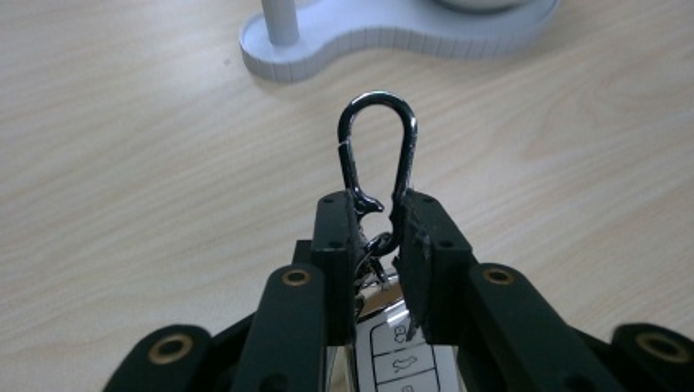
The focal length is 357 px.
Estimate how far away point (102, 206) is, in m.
0.189
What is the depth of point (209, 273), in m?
0.172
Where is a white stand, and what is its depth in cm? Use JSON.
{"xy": [392, 42], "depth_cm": 24.7}
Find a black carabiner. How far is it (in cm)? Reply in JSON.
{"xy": [377, 151], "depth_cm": 20.9}
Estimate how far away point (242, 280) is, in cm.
17.0
